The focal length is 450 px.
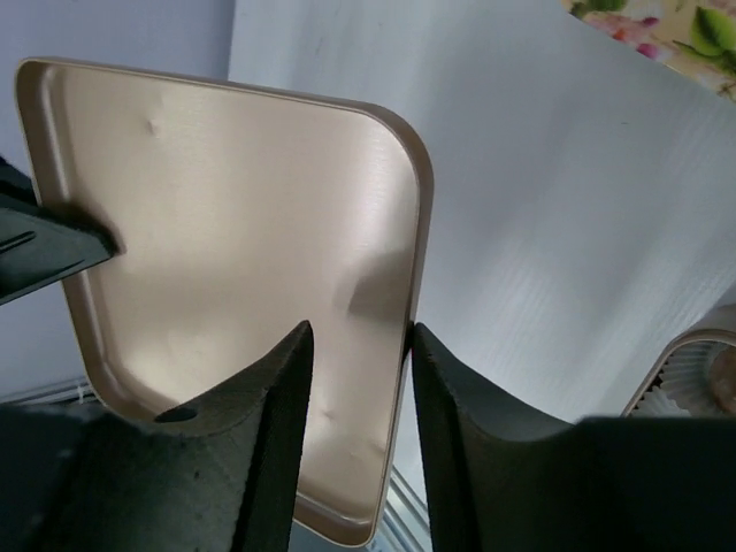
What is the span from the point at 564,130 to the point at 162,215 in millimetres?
227

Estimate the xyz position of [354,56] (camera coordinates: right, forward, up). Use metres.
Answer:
(-0.014, 0.399, 0.194)

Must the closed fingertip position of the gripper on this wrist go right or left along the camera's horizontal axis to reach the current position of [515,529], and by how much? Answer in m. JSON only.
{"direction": "right", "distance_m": 0.020}

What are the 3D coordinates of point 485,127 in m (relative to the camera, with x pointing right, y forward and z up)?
(0.080, 0.308, 0.102)

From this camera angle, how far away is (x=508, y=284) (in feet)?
1.029

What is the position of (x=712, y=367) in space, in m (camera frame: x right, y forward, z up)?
(0.164, 0.213, -0.044)

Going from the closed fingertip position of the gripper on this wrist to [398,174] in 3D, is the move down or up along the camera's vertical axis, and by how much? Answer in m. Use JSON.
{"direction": "up", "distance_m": 0.047}

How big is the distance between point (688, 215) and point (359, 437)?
19.7 centimetres

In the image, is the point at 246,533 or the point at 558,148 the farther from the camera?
the point at 558,148

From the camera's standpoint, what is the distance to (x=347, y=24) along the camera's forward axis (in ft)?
1.310

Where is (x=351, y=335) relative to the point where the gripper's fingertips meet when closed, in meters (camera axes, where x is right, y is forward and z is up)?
(-0.004, 0.013, -0.004)

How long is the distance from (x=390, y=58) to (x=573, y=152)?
0.179 m

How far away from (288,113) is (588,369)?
24.0 cm

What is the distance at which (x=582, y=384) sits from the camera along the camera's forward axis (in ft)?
0.929

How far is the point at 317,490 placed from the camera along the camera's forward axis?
0.210 m

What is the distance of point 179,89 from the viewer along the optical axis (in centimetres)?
15.9

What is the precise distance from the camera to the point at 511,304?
314 mm

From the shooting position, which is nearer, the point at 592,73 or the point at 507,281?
the point at 592,73

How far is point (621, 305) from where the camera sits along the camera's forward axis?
0.258 m

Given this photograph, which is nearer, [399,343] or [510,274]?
[399,343]

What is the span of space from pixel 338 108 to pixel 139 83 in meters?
0.089

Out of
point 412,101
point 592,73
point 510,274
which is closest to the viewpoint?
point 592,73

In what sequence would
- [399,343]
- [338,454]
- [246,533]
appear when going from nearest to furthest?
[246,533] → [399,343] → [338,454]

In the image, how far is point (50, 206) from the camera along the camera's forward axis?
0.708 ft

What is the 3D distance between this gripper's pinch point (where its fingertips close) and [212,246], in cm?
7.7

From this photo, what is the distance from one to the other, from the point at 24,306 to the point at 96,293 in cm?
55.9

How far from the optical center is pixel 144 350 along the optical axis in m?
0.240
